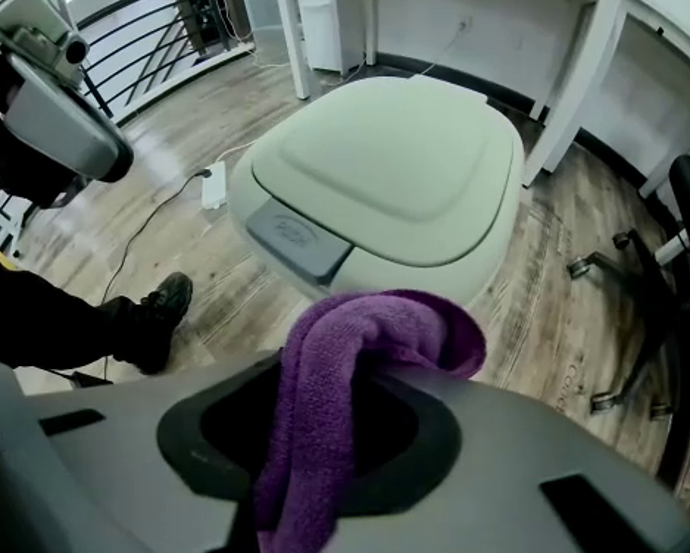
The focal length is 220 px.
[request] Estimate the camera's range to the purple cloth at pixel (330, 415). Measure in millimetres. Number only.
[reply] 73
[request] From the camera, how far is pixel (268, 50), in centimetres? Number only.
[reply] 148.1
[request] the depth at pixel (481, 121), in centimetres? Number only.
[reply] 16.7
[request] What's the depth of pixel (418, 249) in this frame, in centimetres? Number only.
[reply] 11.7
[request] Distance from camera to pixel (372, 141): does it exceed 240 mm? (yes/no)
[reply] no
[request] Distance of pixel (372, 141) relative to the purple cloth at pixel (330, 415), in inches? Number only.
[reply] 6.7
